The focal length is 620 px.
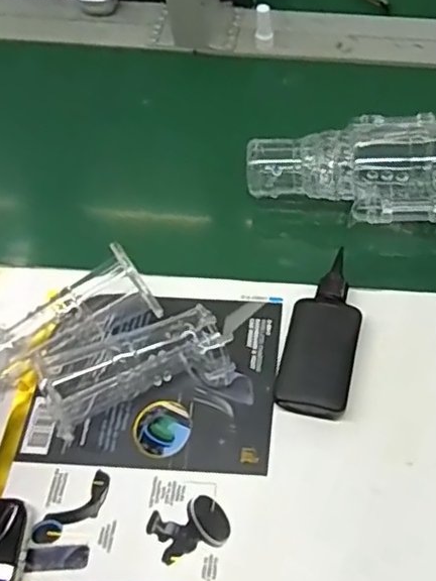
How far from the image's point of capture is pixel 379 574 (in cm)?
41.5

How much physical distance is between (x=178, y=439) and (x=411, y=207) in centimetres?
27.3

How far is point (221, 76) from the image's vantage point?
686 mm

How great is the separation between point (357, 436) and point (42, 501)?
227 mm

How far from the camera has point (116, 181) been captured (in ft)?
2.866

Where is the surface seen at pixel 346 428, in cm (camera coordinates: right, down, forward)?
(9.8, 10.4, 46.1)

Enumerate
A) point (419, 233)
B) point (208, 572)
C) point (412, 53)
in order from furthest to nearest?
point (412, 53) > point (419, 233) > point (208, 572)

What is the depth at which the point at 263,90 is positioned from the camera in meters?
0.683

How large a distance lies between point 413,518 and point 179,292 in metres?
0.251

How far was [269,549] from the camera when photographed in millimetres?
428

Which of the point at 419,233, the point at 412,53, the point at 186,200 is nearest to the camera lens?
the point at 419,233

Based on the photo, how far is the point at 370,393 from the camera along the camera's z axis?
473 mm

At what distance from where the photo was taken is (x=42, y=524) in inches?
17.87

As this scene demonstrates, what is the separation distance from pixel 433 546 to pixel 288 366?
0.162 m

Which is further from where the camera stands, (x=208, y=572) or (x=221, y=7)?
(x=221, y=7)

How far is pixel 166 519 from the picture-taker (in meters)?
0.443

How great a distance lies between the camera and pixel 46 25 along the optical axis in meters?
0.738

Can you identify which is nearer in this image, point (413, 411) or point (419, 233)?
point (413, 411)

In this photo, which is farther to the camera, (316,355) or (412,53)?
(412,53)

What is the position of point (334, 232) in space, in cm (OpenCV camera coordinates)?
(11.6, -5.7, 59.4)

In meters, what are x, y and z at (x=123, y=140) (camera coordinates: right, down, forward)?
(-0.116, -0.192, 0.811)

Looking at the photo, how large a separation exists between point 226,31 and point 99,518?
1.772 ft
